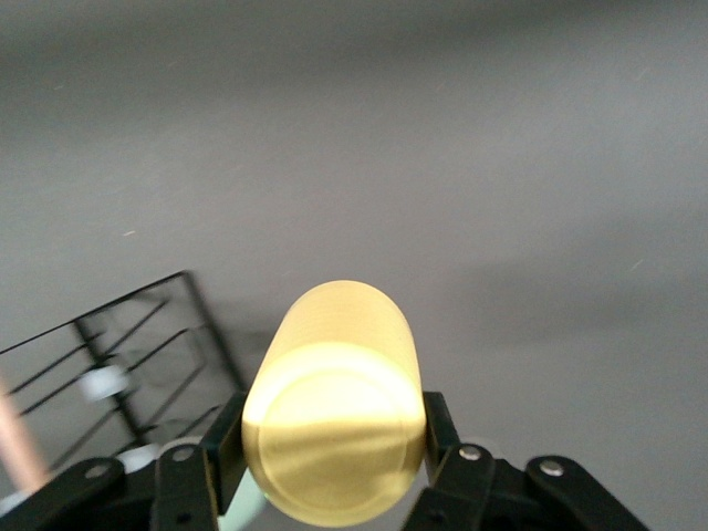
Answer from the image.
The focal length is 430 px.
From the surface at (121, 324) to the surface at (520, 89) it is 451 mm.
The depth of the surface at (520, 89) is 381 mm.
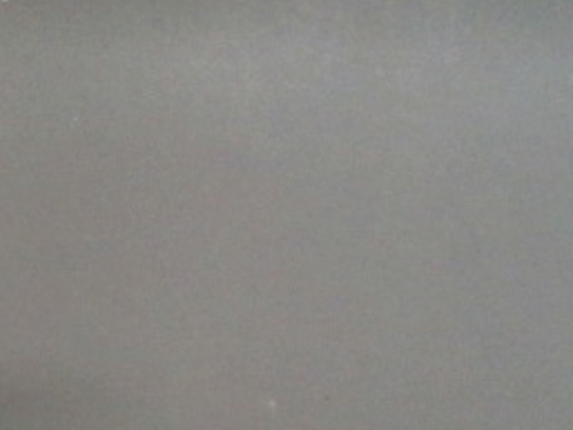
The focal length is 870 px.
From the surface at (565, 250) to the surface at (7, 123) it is 365 mm.
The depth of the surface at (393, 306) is 580 mm.
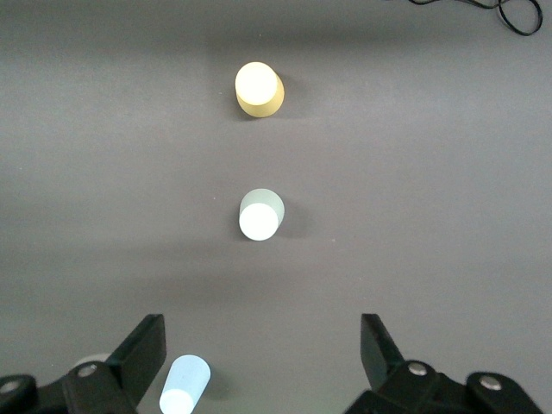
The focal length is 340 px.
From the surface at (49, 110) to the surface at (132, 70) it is 156 mm.
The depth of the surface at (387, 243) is 577 mm.
